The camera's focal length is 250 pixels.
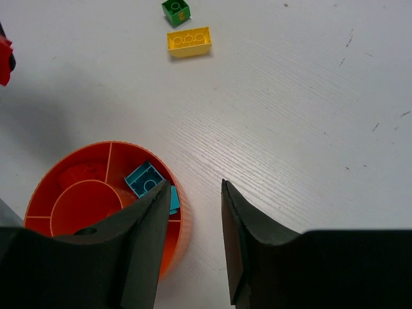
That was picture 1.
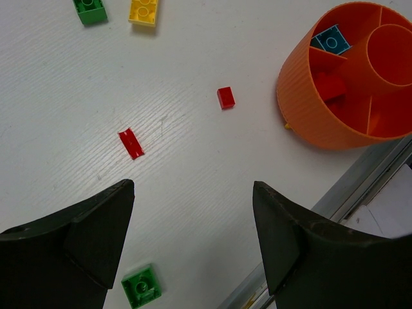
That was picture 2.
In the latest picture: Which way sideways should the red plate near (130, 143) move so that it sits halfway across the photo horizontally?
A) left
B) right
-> B
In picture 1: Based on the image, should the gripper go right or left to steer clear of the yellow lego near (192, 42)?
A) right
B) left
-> A
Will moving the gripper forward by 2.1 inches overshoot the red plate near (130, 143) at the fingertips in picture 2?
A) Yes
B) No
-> B
